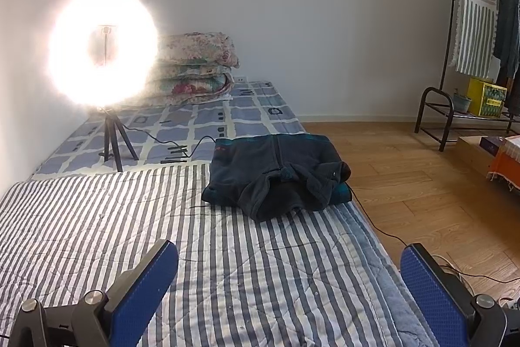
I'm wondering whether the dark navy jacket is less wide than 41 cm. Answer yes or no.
yes
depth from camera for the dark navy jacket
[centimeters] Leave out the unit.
53.0
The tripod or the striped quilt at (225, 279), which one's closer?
striped quilt
